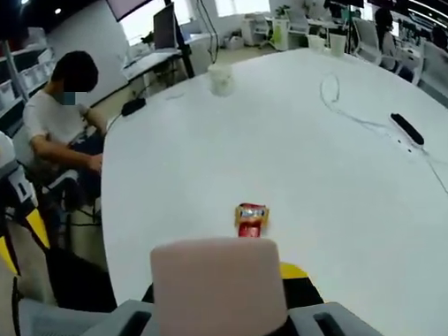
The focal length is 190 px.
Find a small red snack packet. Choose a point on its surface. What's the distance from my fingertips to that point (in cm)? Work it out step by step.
Where the fingertips would meet: pixel (248, 249), depth ≈ 12.8 cm
Small red snack packet: pixel (250, 217), depth ≈ 22.7 cm
Ahead = object depth − fingertip depth = 22.7 − 12.8 = 9.9 cm
Right of the fingertips ≈ 1.0 cm
Down from the fingertips ≈ 0.1 cm
Distance = √(ahead² + right² + down²) = √(9.9² + 1.0² + 0.1²) = 10.0 cm
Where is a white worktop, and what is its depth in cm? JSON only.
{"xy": [301, 131], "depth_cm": 35.0}
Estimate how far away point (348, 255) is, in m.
0.188
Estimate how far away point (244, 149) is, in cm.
34.1
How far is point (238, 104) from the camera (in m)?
0.454
